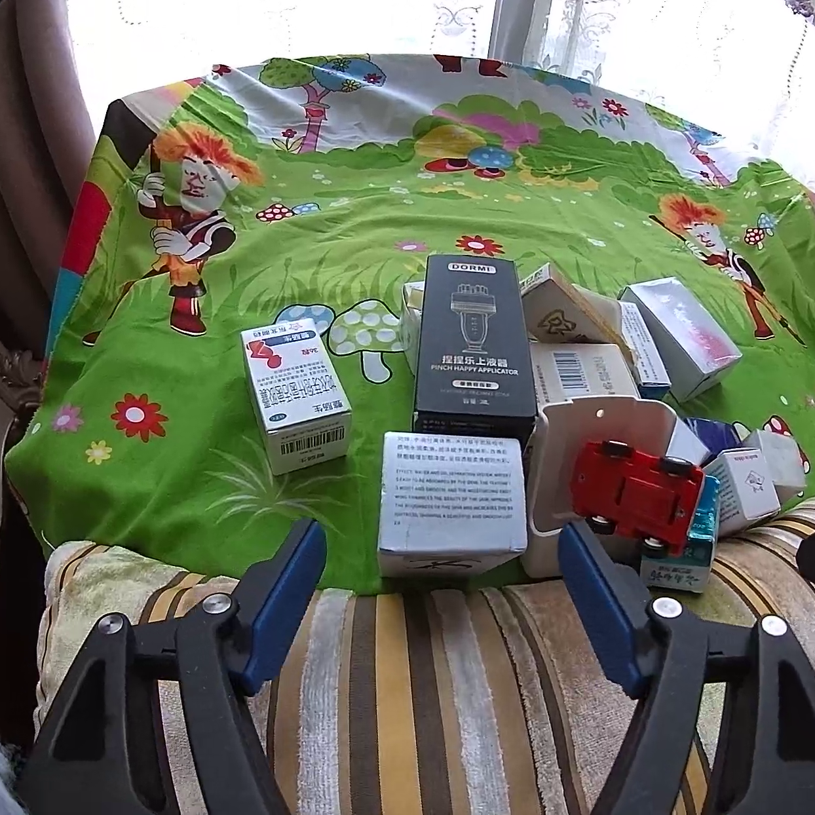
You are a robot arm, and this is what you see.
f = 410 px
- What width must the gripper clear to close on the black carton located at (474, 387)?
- approximately 38 millimeters
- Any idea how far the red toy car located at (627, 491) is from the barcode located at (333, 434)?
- approximately 130 millimeters
